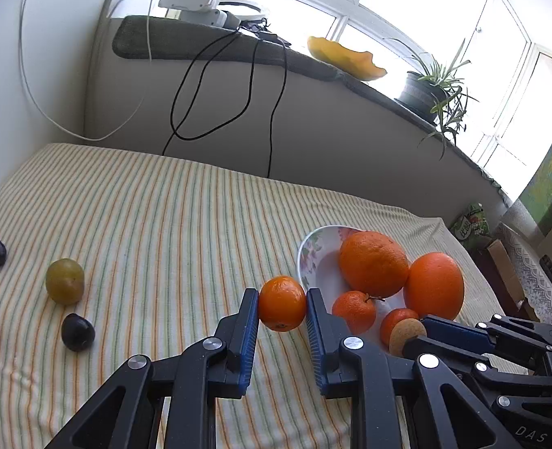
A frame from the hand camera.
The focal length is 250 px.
Comparing the mandarin @ (281, 303) with the spot at (298, 404), the nearer to the camera is the mandarin @ (281, 303).
The direct distance between the spot at (272, 200) and the mandarin @ (281, 303) works out to 22.2 centimeters.
Weighing the spot at (385, 141) against the spot at (424, 229) for camera distance, the nearer is the spot at (424, 229).
The spot at (245, 331) lies at roughly 8.4 centimeters from the camera.
Given the spot at (272, 200) and the spot at (293, 275), the farther one from the lens is the spot at (272, 200).
